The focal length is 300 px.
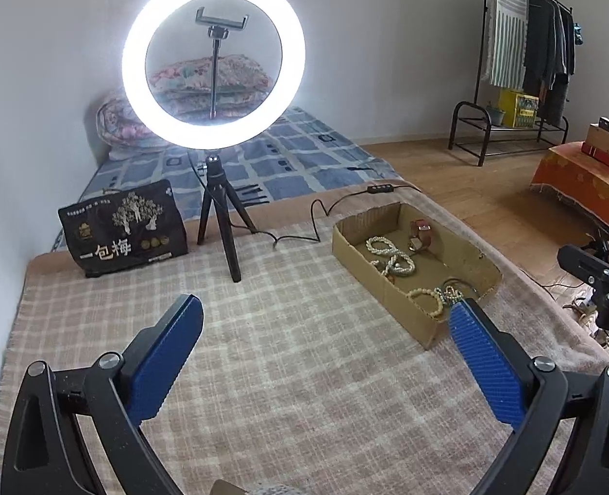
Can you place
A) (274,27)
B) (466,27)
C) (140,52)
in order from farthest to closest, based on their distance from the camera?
1. (466,27)
2. (274,27)
3. (140,52)

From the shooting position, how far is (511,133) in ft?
7.033

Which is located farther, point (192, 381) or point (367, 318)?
point (367, 318)

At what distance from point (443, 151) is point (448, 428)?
1.974 m

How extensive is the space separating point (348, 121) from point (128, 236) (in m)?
1.656

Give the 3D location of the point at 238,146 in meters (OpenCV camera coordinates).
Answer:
(-0.248, -0.367, 1.047)

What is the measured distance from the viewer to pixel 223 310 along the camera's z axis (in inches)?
17.33

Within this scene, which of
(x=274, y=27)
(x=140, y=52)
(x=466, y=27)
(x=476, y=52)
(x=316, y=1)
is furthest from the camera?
(x=476, y=52)

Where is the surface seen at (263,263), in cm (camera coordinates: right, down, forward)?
(-7.1, 2.8, 52.5)

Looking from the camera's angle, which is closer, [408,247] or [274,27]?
[274,27]

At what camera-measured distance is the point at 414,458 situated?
0.256m

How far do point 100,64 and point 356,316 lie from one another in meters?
1.477

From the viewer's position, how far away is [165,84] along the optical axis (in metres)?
0.895

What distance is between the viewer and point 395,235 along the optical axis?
22.48 inches

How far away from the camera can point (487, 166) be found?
1.678 m

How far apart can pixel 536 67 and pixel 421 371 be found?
235.0 centimetres

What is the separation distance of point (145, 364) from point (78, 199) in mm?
1022

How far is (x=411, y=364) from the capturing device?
14.02 inches

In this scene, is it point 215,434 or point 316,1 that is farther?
point 316,1

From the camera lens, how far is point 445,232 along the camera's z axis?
489mm

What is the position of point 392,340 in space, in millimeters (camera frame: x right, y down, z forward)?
(119, 131, 389)

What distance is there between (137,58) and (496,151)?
2.375m

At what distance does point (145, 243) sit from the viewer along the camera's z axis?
0.493m
